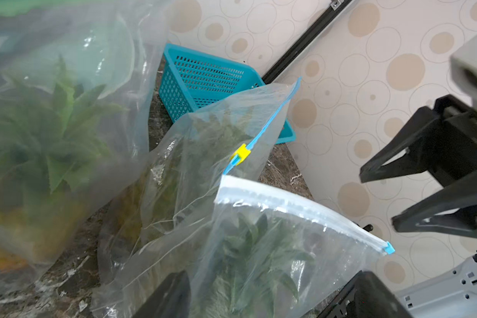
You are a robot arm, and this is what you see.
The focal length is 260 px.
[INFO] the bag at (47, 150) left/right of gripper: Left
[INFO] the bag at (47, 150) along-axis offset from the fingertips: 11.3 centimetres
